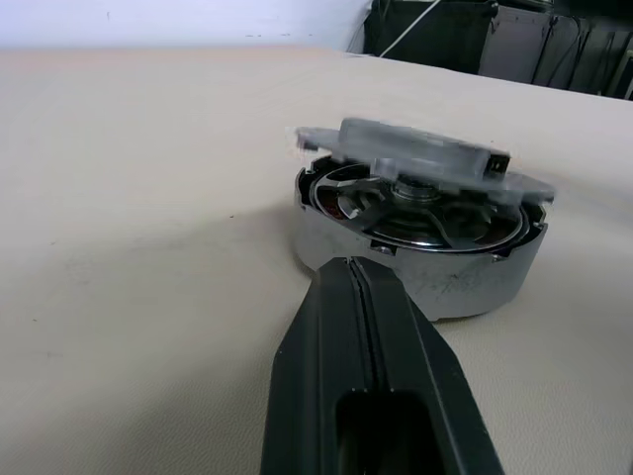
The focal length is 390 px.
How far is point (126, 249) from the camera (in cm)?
15.6
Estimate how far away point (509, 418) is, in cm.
10.4
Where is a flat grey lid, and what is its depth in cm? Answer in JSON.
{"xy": [425, 159], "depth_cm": 12.0}
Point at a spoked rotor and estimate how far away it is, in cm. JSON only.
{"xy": [415, 212], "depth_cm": 13.6}
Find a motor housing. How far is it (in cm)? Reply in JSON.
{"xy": [435, 278], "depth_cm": 12.3}
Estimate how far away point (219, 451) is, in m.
0.089
